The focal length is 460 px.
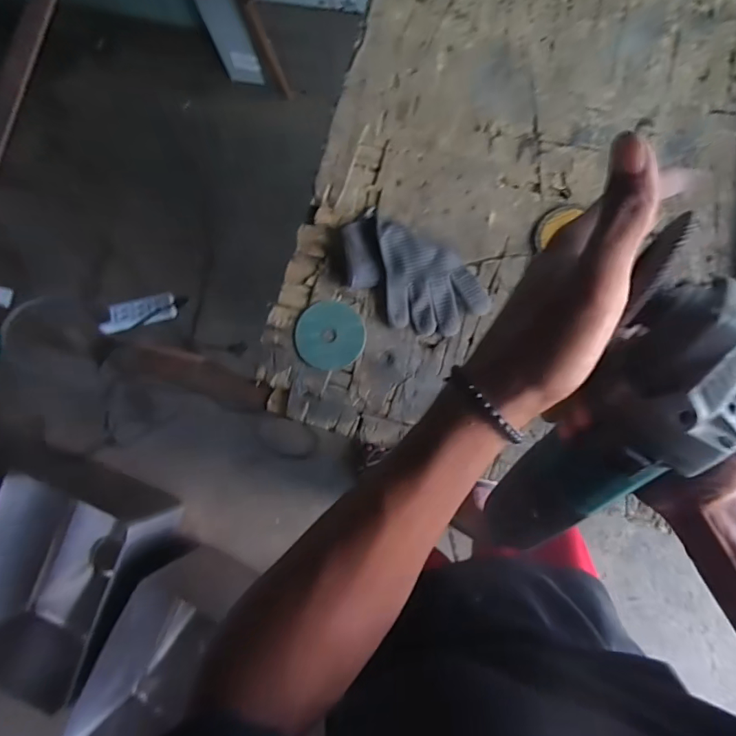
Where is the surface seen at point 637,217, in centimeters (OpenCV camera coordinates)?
(10.7, -5.9, 17.6)

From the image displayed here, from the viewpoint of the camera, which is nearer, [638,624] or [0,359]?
[638,624]

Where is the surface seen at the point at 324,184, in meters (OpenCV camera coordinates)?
(-0.057, -0.244, 0.611)

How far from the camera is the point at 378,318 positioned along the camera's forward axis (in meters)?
0.588

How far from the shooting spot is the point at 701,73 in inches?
21.81

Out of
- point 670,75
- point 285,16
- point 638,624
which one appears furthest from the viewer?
point 285,16

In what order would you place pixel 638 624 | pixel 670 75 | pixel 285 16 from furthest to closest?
pixel 285 16 > pixel 638 624 > pixel 670 75

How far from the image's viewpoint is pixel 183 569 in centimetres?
135.3

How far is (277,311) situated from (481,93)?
39.2cm

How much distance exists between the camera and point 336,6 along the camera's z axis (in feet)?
3.864

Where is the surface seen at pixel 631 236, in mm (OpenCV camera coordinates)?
(105, -53, 179)

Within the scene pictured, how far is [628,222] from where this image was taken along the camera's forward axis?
0.582ft

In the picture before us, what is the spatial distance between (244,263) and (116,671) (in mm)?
1169

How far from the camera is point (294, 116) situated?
145.0cm

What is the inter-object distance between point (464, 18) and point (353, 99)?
0.183 meters

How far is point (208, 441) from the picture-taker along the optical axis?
1.463 metres

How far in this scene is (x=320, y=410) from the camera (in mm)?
587

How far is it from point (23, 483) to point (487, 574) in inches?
53.13

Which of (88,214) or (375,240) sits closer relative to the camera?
(375,240)

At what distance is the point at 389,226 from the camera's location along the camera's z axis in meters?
0.572

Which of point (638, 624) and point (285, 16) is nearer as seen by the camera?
point (638, 624)

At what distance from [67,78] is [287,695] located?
1840 mm

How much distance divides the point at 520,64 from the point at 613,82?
0.390ft
